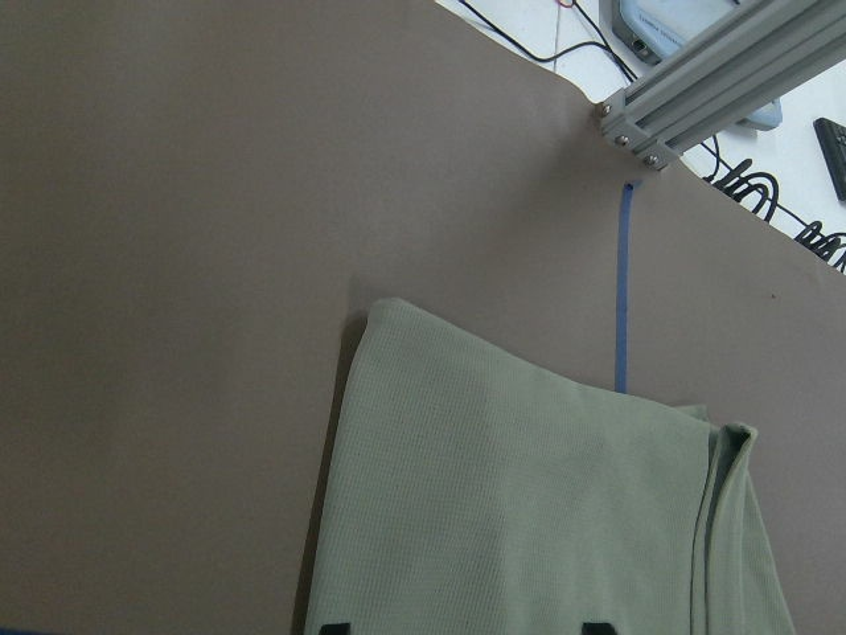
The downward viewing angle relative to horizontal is 53°.
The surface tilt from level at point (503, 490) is 1°.
